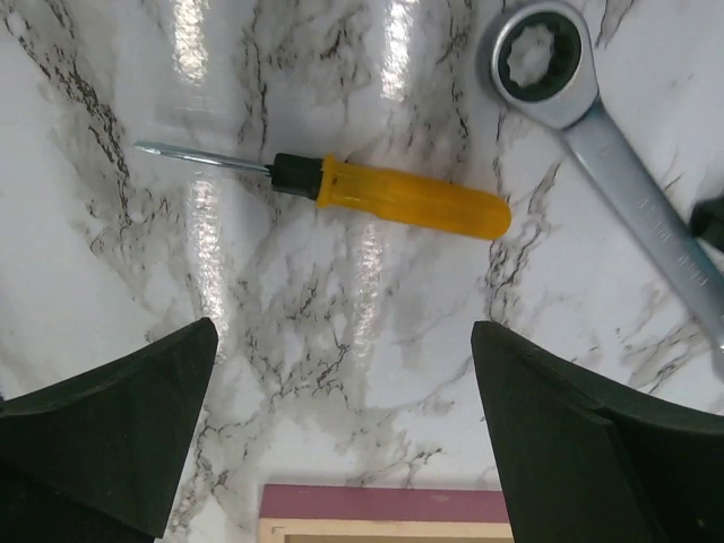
Input: Q: lateral offset of the wrench seen at [561, 101] from the end effector's fingertips. Use cm. Roughly is fine.
Output: right: 7cm
Input: Check: the screwdriver seen at [393, 195] lies to the left of the end effector? (Y/N)
Output: N
Input: Is the wrench seen at [561, 101] still farther away than 7.6cm along the line the tool tip is pointing? (Y/N)
Output: N
Input: How far off is the screwdriver seen at [393, 195] from whoever took this picture in cm? Roughly is fine.
Output: 15cm
